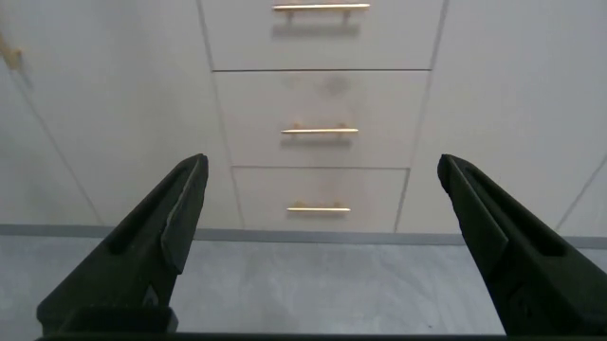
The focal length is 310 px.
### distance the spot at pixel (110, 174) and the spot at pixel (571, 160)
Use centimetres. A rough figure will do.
roughly 109 cm

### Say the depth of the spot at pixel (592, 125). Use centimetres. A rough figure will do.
Estimated at 63 cm.

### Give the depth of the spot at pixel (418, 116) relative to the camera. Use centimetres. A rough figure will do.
It's about 63 cm away.

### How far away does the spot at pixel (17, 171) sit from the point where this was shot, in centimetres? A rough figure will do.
Roughly 78 cm.

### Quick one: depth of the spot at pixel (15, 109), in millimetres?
Approximately 667 mm.

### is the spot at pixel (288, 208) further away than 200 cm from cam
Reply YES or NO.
NO

